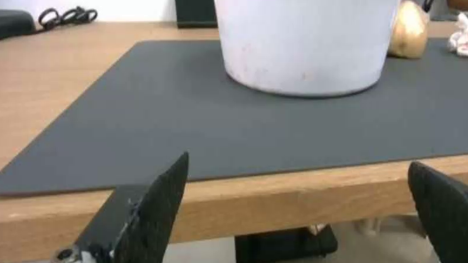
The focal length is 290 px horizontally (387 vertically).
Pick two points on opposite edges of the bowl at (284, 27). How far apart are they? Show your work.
Real span ≈ 18.1 cm
Edge pixels: (218, 27), (391, 27)
Span in the image = 391 − 218 = 173 px
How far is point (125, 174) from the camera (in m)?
0.179
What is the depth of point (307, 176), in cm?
18.4
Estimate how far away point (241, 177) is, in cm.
18.2
